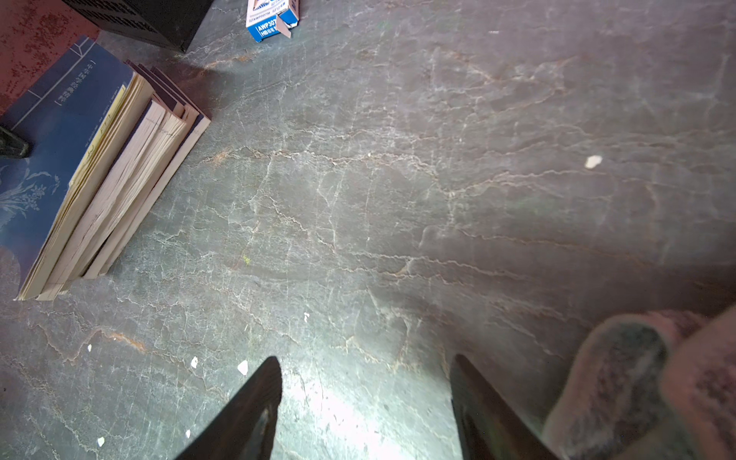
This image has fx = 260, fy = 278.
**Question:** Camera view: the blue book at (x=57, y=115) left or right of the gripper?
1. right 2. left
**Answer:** 2

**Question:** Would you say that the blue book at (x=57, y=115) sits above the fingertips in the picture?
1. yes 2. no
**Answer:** 1

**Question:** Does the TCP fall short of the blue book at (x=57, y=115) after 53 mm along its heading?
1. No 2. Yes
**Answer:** 2

